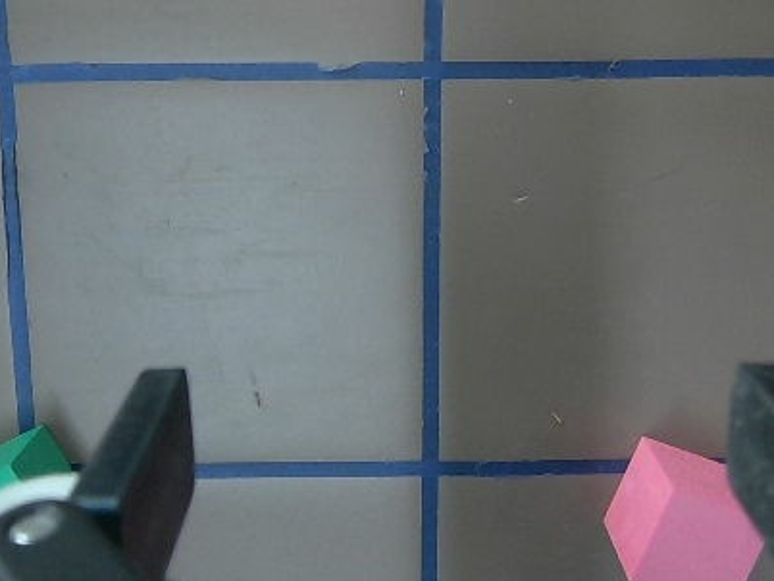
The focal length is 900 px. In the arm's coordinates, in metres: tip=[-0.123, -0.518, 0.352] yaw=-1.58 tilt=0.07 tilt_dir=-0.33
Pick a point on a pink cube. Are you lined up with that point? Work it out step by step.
Pink cube: at (684, 539)
Where the gripper would land: (415, 150)
Error right in the picture ≈ 0.139 m
Error up in the picture ≈ -0.200 m
Picture right, in the arm's axes = (cos(yaw), sin(yaw)) = (cos(-1.58), sin(-1.58)) = (-0.009, -1.000)
Picture up, in the arm's axes = (-sin(yaw), cos(yaw)) = (1.000, -0.009)
Move = error right × picture right + error up × picture up = 0.139 × (-0.009, -1.000) + (-0.200) × (1.000, -0.009) = (-0.201, -0.137) m
New position = tip + move = (-0.123, -0.518) + (-0.201, -0.137) = (-0.324, -0.655) m
Distance to move = √((-0.201)² + (-0.137)²) = 0.243 m
Lined up (within 0.02 m)? 0.243 ≥ 0.02, so no
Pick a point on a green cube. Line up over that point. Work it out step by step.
Green cube: at (29, 456)
Where the gripper would land: (415, 150)
Error right in the picture ≈ -0.217 m
Error up in the picture ≈ -0.167 m
Picture right, in the arm's axes = (cos(yaw), sin(yaw)) = (cos(-1.58), sin(-1.58)) = (-0.009, -1.000)
Picture up, in the arm's axes = (-sin(yaw), cos(yaw)) = (1.000, -0.009)
Move = error right × picture right + error up × picture up = -0.217 × (-0.009, -1.000) + (-0.167) × (1.000, -0.009) = (-0.165, 0.219) m
New position = tip + move = (-0.123, -0.518) + (-0.165, 0.219) = (-0.288, -0.299) m
Distance to move = √((-0.165)² + 0.219²) = 0.274 m
Already lined up (within 0.02 m)? 0.274 ≥ 0.02, so no
